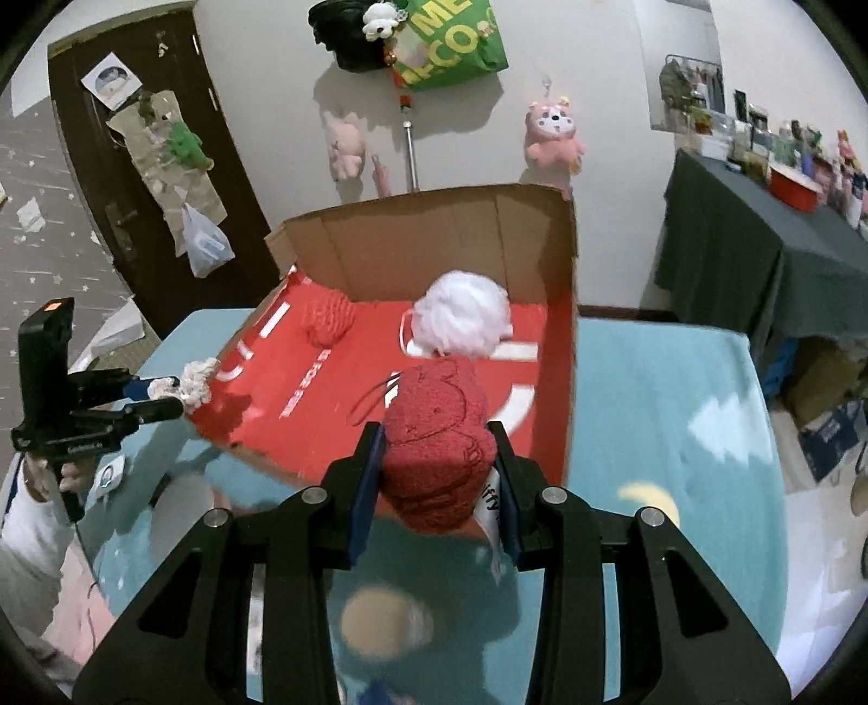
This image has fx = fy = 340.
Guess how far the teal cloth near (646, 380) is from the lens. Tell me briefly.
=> 257 mm.
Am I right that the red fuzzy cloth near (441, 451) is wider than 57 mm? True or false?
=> false
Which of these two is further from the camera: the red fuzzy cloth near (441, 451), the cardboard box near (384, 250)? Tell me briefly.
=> The cardboard box.
